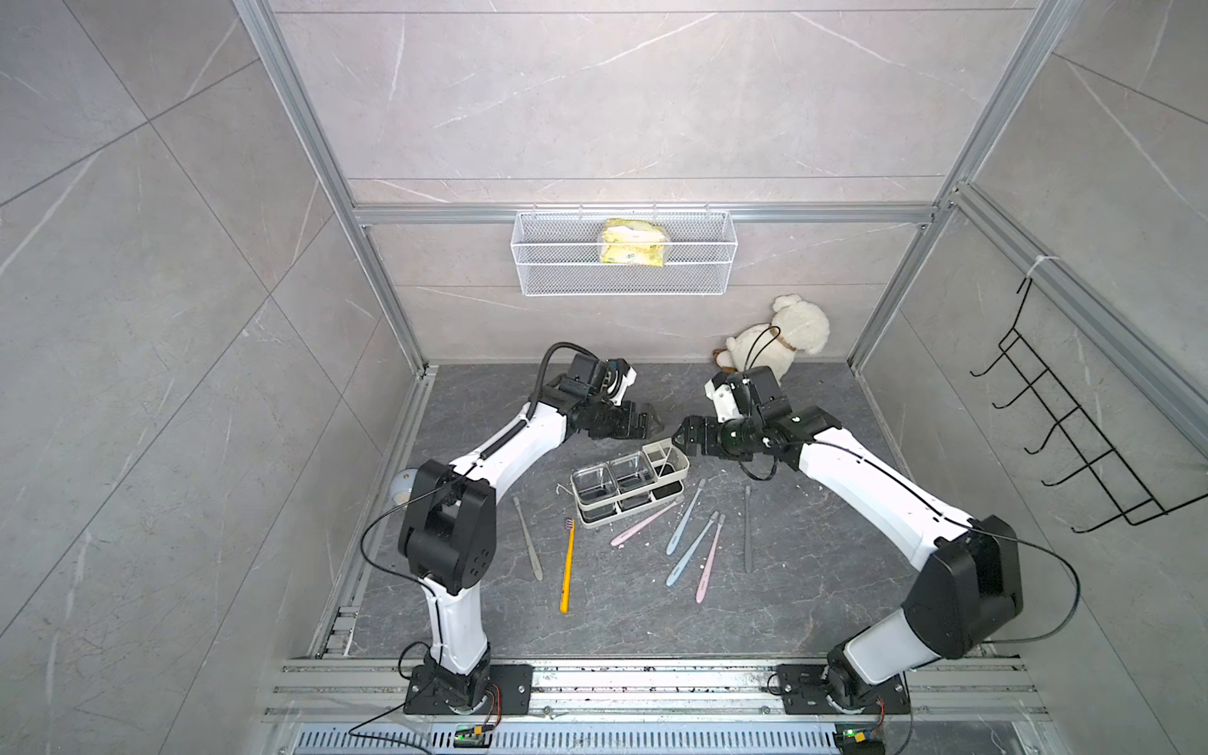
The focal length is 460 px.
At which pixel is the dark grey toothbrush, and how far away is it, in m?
(749, 547), 0.906 m
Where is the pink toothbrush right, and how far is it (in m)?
(705, 570), 0.876 m
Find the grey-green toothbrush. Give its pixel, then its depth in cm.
(533, 554), 89.4 cm
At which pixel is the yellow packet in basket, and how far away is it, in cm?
(630, 241), 89.1 cm
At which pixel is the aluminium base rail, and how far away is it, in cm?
(320, 708), 74.2 cm
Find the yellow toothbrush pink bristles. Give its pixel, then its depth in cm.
(564, 606), 83.1 cm
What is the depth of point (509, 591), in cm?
86.1
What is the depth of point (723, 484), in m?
1.00
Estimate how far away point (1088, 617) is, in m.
0.67
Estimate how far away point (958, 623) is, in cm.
42.9
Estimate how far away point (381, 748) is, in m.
0.71
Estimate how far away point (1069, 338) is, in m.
0.70
